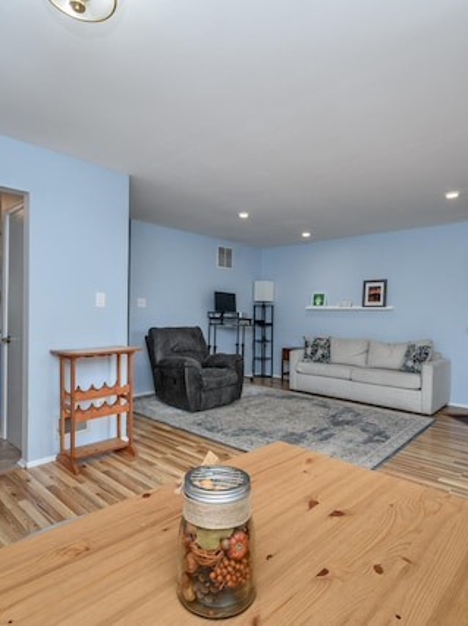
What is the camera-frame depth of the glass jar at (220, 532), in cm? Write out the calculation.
Edge pixels: (216, 464), (215, 619)
Real span across the view ≈ 26.2 cm
Apparent span = √((216 − 215)² + (619 − 464)²) = 155 px
Focal length ≈ 390 px
Depth = focal length × real span ÷ apparent span = 390 × 26.2 ÷ 155 = 65.9 cm
